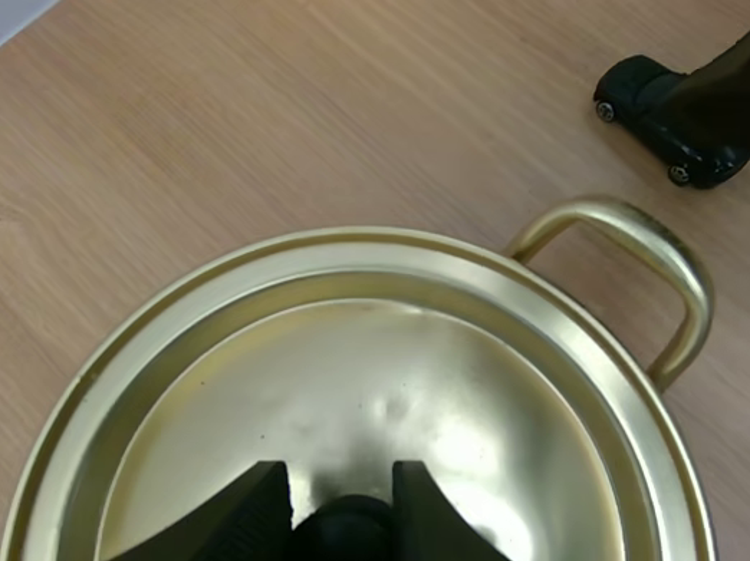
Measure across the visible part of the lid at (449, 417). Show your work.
Real span ≈ 15.9 cm
Opposite edges: (82, 371), (685, 447)
Span in pixels = sqrt((685 - 82)^2 + (447 - 371)^2) = 608 px
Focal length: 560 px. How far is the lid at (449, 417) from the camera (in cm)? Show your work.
Depth = focal length * real span / span in pixels = 560 * 15.9 / 608 = 14.6 cm
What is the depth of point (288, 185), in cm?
24.4
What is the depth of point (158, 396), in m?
0.156
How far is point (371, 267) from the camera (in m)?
0.155
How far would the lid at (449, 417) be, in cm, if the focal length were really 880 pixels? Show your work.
Depth = focal length * real span / span in pixels = 880 * 15.9 / 608 = 23.0 cm
